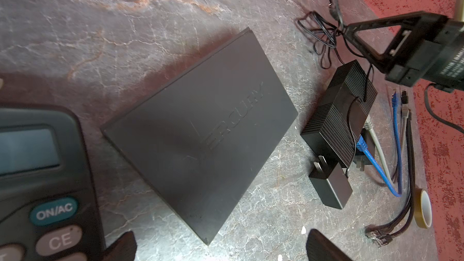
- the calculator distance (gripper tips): 93 mm.
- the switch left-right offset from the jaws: Right 165 mm.
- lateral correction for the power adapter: Right.
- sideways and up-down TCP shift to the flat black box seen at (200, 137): Left 14 mm, then up 30 mm.
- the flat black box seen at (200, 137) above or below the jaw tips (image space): Above.
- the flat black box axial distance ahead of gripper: 58 mm.
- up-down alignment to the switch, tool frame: Up 3 mm.
